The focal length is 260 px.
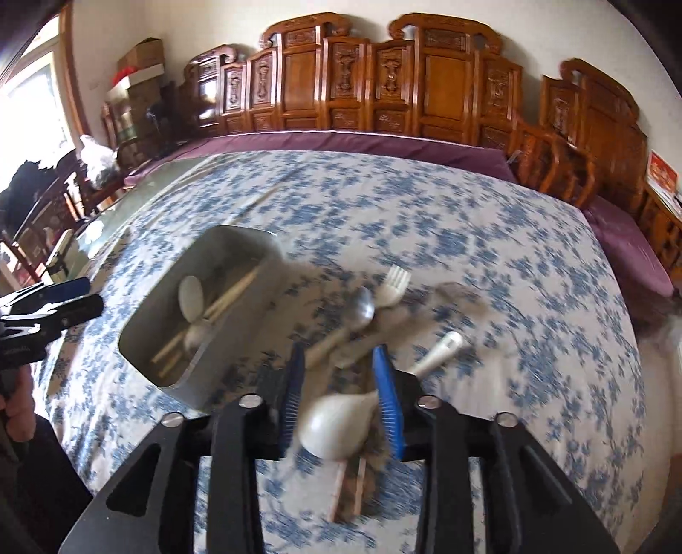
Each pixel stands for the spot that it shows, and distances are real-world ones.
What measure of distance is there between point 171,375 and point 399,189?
456mm

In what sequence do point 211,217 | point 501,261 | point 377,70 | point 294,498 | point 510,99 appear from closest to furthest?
point 294,498, point 501,261, point 211,217, point 510,99, point 377,70

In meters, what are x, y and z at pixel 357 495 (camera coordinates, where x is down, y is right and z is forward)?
(0.165, 0.015, 0.160)

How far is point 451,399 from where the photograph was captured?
8.20 inches

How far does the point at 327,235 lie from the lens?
369mm

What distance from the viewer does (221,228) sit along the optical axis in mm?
319

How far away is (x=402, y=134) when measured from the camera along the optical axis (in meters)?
1.033

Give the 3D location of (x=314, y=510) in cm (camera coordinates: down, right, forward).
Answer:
(17.8, -2.0, 15.3)

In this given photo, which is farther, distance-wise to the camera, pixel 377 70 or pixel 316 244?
pixel 377 70

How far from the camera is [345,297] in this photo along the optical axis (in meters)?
0.295

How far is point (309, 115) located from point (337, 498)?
142.8 centimetres

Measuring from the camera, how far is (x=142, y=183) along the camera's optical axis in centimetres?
67.7

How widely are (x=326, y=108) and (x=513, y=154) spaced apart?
0.885 m

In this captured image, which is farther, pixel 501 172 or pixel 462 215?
pixel 501 172

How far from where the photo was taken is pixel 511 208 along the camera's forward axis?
0.406 m

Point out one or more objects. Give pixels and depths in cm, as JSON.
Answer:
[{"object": "white plastic fork", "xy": [394, 286], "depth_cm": 28.6}, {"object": "metal spoon", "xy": [362, 309], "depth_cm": 27.4}, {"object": "white ceramic spoon", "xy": [337, 426], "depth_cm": 18.2}, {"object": "blue-flowered tablecloth", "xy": [469, 239], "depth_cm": 35.0}]

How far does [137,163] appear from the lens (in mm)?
1196

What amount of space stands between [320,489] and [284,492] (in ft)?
0.100
